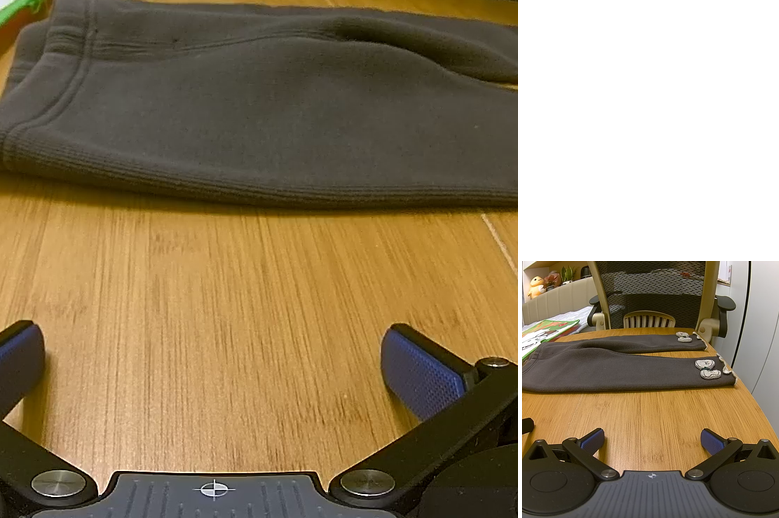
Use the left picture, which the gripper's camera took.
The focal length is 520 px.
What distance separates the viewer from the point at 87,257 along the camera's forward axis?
17.6 cm

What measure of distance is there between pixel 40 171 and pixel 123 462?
120mm

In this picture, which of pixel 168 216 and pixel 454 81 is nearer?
pixel 168 216

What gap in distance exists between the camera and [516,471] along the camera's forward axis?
62mm

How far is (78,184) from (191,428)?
0.380 feet

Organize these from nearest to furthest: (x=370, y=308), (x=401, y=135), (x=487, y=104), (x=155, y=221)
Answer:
1. (x=370, y=308)
2. (x=155, y=221)
3. (x=401, y=135)
4. (x=487, y=104)

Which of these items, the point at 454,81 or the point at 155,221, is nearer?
the point at 155,221

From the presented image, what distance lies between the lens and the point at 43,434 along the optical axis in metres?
0.13

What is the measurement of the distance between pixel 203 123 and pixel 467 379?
16.9 centimetres

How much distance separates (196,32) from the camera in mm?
269

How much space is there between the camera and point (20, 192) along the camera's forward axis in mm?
197

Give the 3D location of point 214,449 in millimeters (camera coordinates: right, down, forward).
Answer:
(-11, 51, 132)

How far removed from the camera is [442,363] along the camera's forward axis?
10.8 cm

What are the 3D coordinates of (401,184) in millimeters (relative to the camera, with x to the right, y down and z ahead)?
(58, -29, 207)

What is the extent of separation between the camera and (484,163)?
0.22 meters

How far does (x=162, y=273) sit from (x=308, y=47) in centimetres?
14.9

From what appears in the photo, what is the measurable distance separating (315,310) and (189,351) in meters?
0.04

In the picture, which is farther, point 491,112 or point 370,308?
point 491,112

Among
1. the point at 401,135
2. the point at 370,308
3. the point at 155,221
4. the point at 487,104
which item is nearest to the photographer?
the point at 370,308

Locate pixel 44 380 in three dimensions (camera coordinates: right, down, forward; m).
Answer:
(-0.061, 0.037, 0.141)

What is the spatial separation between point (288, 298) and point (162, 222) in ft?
0.18

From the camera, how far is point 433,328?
6.50 inches

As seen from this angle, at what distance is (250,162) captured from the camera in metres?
0.21
